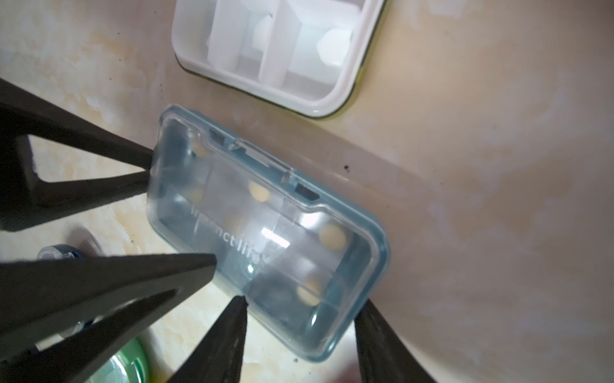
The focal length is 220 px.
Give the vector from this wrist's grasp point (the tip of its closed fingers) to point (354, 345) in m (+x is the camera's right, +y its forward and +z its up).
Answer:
(0.025, 0.008, -0.020)

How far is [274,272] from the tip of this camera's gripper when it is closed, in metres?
0.020

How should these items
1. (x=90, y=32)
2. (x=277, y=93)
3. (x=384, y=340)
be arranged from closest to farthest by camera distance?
(x=384, y=340) → (x=277, y=93) → (x=90, y=32)

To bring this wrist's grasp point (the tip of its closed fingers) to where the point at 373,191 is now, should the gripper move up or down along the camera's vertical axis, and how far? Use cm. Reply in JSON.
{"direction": "up", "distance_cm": 4.9}

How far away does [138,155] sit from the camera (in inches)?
4.62

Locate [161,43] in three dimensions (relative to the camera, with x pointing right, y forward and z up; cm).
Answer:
(-8.5, 13.1, 8.2)

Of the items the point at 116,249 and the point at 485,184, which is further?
the point at 116,249

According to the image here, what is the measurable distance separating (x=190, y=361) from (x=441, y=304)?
93 mm

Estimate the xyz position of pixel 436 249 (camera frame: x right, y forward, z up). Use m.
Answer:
(0.055, 0.086, -0.023)

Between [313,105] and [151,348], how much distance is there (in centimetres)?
20.4

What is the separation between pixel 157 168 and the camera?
4.38 inches

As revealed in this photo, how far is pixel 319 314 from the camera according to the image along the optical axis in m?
0.086

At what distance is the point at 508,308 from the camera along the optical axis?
79 mm

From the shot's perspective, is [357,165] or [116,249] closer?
[357,165]

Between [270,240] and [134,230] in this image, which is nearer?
[270,240]

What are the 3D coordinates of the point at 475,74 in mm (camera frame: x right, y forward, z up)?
(62, 76, 37)

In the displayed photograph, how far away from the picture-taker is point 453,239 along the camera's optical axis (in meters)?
0.084

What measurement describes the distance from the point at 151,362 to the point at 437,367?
19.7cm

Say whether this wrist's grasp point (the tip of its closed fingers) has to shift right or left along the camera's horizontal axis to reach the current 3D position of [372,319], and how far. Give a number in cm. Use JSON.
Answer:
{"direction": "right", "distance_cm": 2.5}

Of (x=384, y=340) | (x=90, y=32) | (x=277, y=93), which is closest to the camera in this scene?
(x=384, y=340)

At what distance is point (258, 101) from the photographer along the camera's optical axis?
11.0 centimetres

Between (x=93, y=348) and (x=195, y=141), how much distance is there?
80mm

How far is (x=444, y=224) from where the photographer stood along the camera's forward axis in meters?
0.084

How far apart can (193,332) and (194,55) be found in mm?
159

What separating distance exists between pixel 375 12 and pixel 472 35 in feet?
0.114

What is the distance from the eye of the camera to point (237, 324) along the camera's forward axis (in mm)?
82

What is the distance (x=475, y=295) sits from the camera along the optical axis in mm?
83
